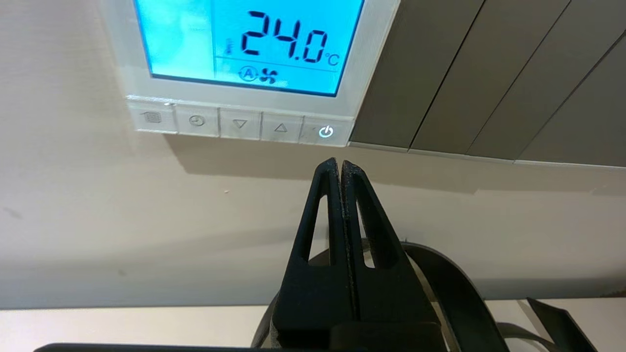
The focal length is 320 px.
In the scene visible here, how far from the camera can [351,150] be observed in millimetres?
163

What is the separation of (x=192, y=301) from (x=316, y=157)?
0.745ft

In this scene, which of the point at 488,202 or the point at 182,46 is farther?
the point at 488,202

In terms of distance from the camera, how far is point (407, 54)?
0.11 metres

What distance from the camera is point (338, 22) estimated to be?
0.10 metres

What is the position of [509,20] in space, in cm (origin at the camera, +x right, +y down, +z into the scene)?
(6.5, -5.4, 10.5)

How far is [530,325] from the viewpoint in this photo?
0.28 m

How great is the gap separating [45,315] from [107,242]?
2.99 inches

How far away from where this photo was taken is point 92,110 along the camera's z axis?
13.3 cm

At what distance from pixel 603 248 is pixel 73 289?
0.47 meters

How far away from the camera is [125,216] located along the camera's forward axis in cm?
19.3

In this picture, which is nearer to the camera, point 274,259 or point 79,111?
point 79,111

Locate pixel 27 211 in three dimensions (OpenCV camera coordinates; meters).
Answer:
(-0.165, 0.017, 0.181)

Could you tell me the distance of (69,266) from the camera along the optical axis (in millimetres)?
236

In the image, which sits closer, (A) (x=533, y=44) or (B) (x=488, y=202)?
(A) (x=533, y=44)

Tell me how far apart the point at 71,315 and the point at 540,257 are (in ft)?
1.30

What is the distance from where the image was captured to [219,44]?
99 millimetres
